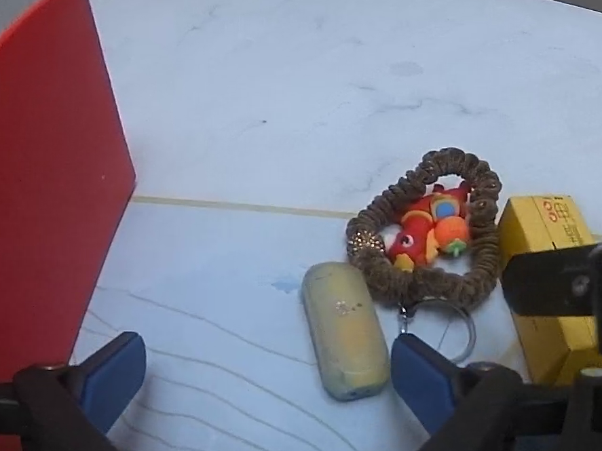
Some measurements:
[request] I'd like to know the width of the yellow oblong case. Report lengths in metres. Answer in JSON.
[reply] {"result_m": 0.023}
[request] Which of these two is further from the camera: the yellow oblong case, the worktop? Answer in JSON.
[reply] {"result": "worktop"}
